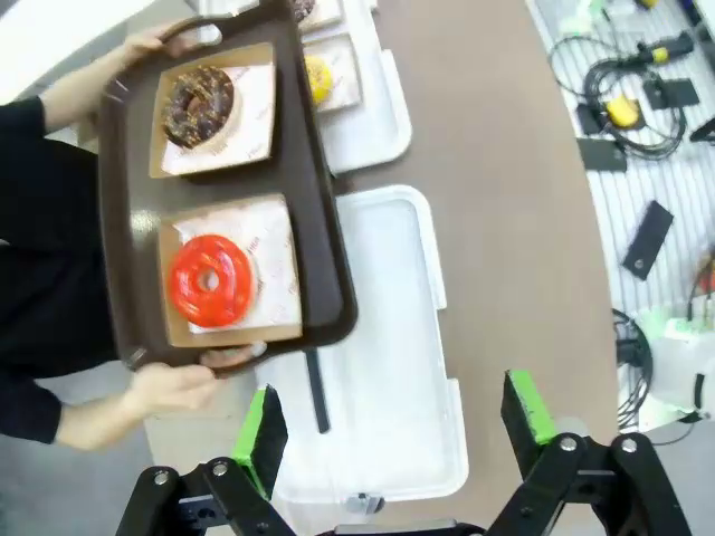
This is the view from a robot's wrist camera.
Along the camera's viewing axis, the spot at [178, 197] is 16.4 inches out.
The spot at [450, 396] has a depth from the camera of 20.8 inches.
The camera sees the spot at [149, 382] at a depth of 15.5 inches.
